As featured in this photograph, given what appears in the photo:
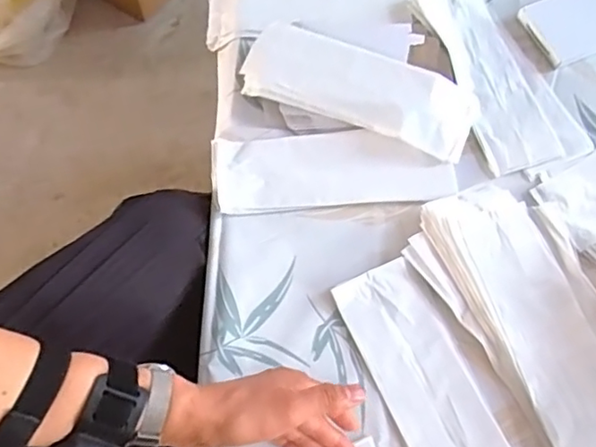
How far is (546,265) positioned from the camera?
59.0 cm

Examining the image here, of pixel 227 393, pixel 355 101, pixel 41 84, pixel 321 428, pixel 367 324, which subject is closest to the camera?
pixel 227 393

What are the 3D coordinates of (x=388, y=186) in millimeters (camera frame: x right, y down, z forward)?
(97, -39, 636)

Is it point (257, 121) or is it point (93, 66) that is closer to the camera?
point (257, 121)

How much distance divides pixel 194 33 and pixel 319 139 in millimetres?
765

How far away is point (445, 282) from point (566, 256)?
12.7 centimetres

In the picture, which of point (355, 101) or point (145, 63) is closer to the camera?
point (355, 101)

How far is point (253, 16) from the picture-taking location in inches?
30.56

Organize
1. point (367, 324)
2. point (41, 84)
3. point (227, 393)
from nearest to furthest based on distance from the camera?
point (227, 393)
point (367, 324)
point (41, 84)

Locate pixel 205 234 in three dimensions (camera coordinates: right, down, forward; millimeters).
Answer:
(-95, 12, 617)

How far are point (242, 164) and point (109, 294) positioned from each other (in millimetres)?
197

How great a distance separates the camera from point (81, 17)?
131.5cm

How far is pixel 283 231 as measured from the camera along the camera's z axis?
2.054ft

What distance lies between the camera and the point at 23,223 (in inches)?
46.28

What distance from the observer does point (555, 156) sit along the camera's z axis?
25.65 inches

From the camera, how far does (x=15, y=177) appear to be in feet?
3.990

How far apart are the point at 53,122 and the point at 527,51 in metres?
0.969

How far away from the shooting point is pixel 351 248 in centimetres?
61.4

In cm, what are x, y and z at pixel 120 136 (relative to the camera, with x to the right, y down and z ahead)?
(-37.0, -18.2, 124.8)

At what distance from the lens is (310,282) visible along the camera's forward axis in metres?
0.602

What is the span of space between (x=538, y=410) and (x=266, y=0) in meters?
0.573

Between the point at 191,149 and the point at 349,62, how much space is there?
1.989ft

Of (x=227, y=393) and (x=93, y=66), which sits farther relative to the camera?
(x=93, y=66)
